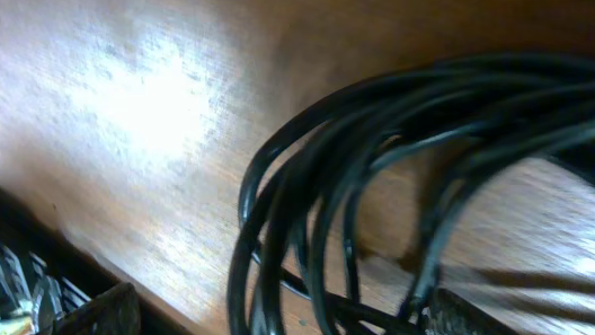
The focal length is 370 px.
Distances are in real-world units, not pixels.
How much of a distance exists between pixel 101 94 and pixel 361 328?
0.591 feet

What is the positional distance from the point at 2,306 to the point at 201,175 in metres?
0.295

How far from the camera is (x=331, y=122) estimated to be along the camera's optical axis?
101 millimetres

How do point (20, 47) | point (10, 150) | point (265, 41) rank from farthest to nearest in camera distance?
point (10, 150), point (20, 47), point (265, 41)

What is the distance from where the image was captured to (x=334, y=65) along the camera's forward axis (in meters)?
0.130

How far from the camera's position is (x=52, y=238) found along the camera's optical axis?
0.320 metres

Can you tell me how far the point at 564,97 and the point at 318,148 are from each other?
6.0 cm

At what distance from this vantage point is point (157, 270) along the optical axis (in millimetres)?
250

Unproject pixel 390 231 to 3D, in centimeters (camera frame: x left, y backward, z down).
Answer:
(-3.7, -14.5, 2.5)

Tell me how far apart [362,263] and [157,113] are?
0.124 metres

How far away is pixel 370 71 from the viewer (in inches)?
4.91

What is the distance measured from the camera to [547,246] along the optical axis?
119 mm

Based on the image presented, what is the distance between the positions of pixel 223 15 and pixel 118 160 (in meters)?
0.123

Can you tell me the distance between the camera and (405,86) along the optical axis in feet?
0.339

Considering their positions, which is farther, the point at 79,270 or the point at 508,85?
the point at 79,270

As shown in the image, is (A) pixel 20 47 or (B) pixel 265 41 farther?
(A) pixel 20 47

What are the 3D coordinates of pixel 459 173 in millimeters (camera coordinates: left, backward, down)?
(-51, -117, 2)

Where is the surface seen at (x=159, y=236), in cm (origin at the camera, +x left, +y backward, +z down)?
(8.8, -23.1, 4.4)

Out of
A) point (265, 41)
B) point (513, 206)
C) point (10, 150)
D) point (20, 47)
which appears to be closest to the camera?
point (513, 206)

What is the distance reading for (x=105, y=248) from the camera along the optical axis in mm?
276

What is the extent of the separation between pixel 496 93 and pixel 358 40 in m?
0.047

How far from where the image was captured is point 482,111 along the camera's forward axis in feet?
0.315

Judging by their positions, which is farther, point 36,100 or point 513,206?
point 36,100
